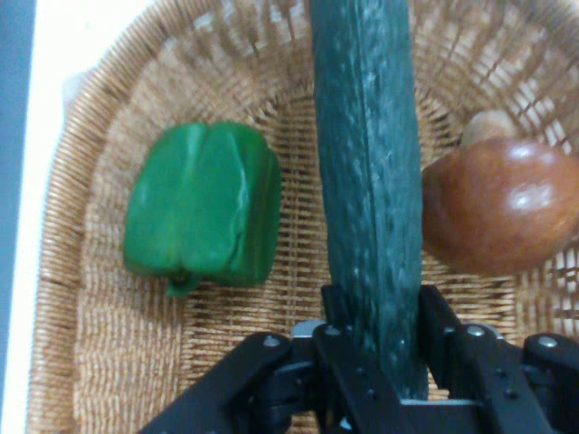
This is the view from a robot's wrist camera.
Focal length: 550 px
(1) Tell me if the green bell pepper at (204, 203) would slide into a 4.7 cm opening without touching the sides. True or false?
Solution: false
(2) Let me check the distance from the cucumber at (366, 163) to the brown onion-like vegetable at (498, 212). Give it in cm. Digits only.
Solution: 8.8
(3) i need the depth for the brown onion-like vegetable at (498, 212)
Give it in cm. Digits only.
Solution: 22.6
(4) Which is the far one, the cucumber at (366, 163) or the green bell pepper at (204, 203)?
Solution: green bell pepper
